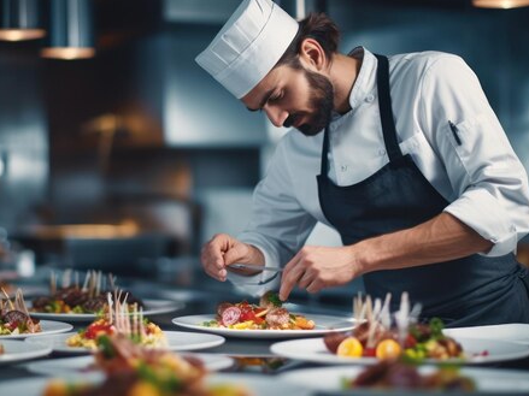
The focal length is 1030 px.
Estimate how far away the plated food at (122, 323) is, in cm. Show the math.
Endpoints: (66, 343), (166, 339)
Actual span: about 20.8 cm
Span in pixels = sqrt((166 - 66)^2 + (343 - 339)^2) = 100 px
Depth = focal length * actual span / span in pixels = 1030 * 20.8 / 100 = 214.2 cm
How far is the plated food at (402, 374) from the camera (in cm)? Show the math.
Endpoints: (346, 381), (475, 387)
Actual span: about 18.7 cm
Span in pixels = sqrt((475 - 346)^2 + (387 - 381)^2) = 129 px
Depth = focal length * actual span / span in pixels = 1030 * 18.7 / 129 = 149.3 cm
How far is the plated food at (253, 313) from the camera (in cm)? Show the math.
Endpoints: (205, 322), (314, 322)
Actual span: about 26.3 cm
Span in pixels = 314 - 205 = 109 px
Depth = focal length * actual span / span in pixels = 1030 * 26.3 / 109 = 248.5 cm
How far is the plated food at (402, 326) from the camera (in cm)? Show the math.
Endpoints: (323, 341), (460, 344)
Actual span: about 25.6 cm
Span in pixels = sqrt((460 - 323)^2 + (344 - 341)^2) = 137 px
Depth = focal length * actual span / span in pixels = 1030 * 25.6 / 137 = 192.5 cm
